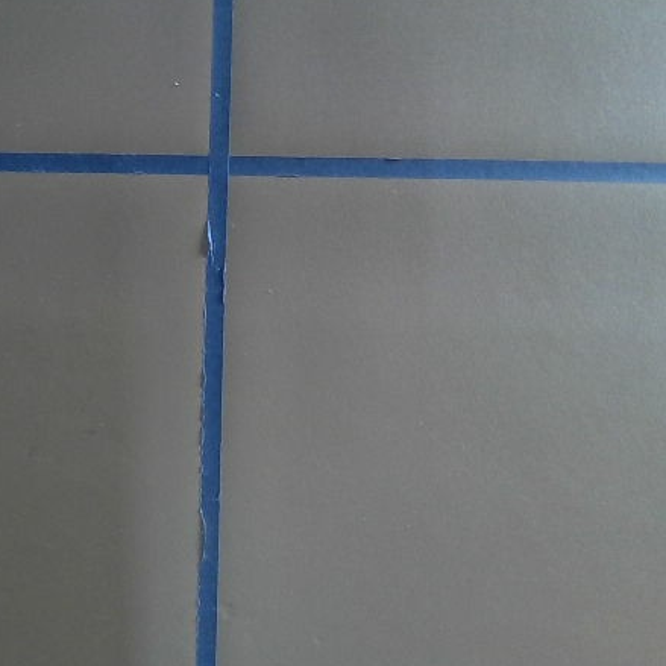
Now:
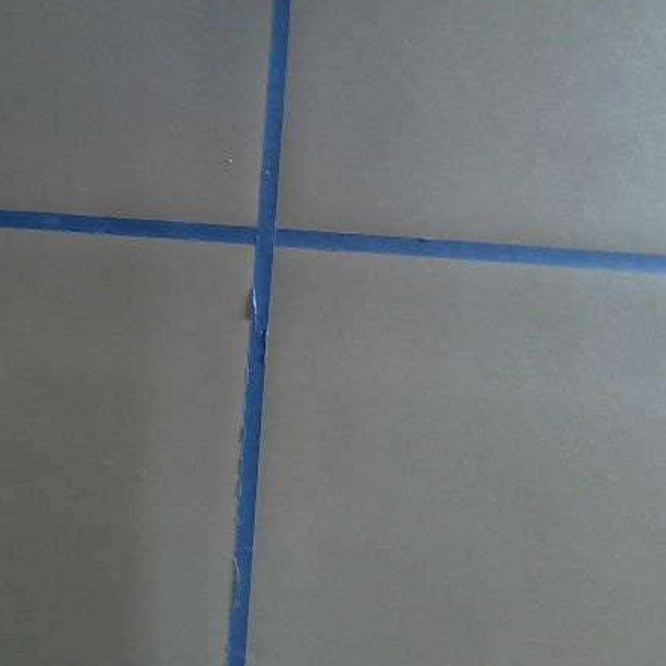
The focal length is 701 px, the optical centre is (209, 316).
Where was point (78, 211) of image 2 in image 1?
[14, 148]
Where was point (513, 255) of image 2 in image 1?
[489, 171]
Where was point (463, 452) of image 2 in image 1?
[441, 387]
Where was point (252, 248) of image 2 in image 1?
[205, 178]
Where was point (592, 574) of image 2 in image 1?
[583, 509]
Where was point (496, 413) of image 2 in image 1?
[476, 343]
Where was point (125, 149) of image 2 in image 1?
[61, 77]
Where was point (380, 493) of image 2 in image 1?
[353, 435]
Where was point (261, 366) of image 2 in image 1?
[221, 306]
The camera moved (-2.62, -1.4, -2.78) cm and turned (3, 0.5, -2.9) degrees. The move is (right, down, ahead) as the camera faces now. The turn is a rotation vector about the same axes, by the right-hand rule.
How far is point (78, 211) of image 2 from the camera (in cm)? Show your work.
In image 1: (14, 148)
Lens distortion: small
Without the rotation = (14, 148) rotated by (-3, -0.5, 2.9) degrees = (17, 176)
Disparity in x = 17 - 78 = -61 px
Pixels from centre = 17 - 209 = -192 px
Depth = (focal length * move right - pixels from centre * move ahead) / disparity = (701 * (-2.62) - (-192) * (-2.78)) / (-61) = (-1836.62 - 533.76) / (-61) = -2370.38 / (-61) = 38.9 cm
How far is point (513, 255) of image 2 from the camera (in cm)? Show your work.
In image 1: (489, 171)
Lens distortion: small
Without the rotation = (489, 171) rotated by (-3, -0.5, 2.9) degrees = (485, 223)
Disparity in y = 223 - 255 = -32 px
Pixels from centre = 223 - 316 = -93 px
Depth = (focal length * move down - pixels from centre * move ahead) / disparity = (701 * (-1.4) - (-93) * (-2.78)) / (-32) = (-981.4 - 258.54) / (-32) = -1239.94 / (-32) = 38.7 cm
